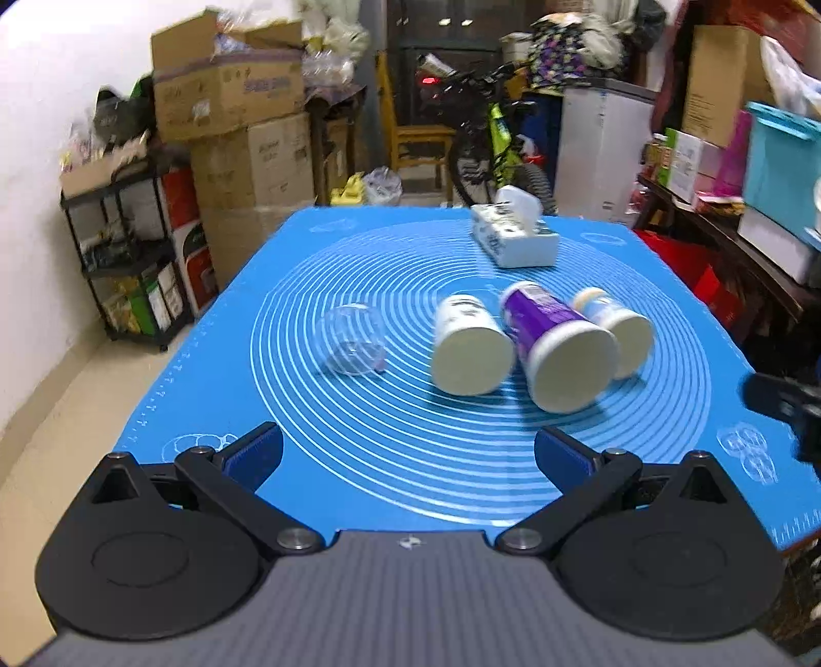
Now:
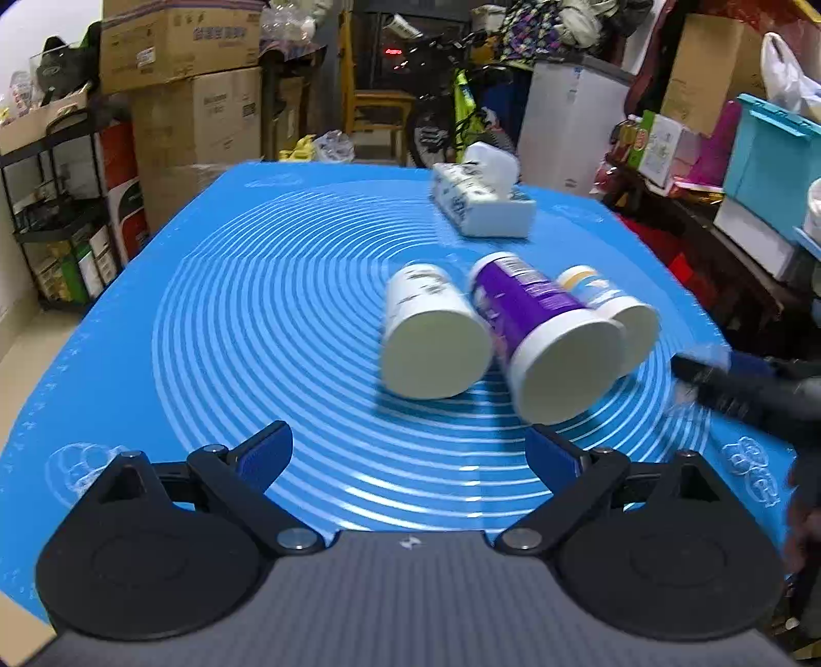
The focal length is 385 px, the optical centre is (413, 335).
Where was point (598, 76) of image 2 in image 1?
[622, 97]
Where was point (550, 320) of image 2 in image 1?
[553, 330]
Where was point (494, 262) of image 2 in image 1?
[518, 289]
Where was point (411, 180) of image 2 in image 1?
[452, 219]
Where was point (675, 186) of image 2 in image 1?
[700, 201]
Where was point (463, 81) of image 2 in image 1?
[498, 115]
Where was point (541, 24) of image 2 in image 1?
[565, 49]
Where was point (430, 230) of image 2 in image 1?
[470, 264]
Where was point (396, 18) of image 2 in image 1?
[428, 58]
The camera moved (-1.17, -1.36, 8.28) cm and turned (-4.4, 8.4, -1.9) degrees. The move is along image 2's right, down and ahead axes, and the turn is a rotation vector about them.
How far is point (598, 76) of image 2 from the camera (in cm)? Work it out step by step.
Same point in image 1: (622, 97)
Lens distortion: too large to triangulate
Depth: about 109.1 cm
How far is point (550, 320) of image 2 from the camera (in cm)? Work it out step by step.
Same point in image 1: (553, 330)
Lens distortion: small
Corrected for the turn = (553, 330) rotated by (4.4, -8.4, 1.9) degrees = (493, 305)
Parallax in x = 493 - 550 = -57 px
Pixels from centre = 493 - 413 = 80 px
Depth = (focal length * move right - pixels from centre * move ahead) / parallax = (385 * (-1.17) - 80 * 8.28) / (-57) = (-450.45 - 662.4) / (-57) = -1112.85 / (-57) = 19.5 cm
